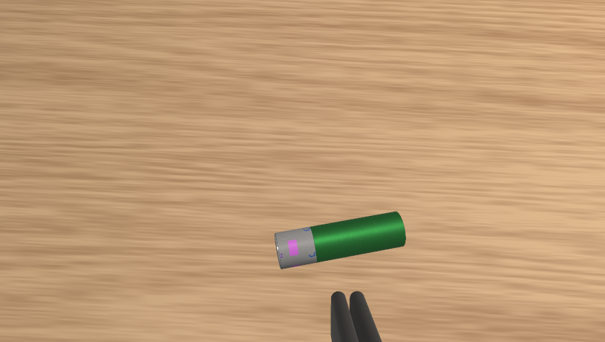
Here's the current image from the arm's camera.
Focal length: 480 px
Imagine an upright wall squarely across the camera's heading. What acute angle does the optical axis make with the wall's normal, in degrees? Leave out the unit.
63
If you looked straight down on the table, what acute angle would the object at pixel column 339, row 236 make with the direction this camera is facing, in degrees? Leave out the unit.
76
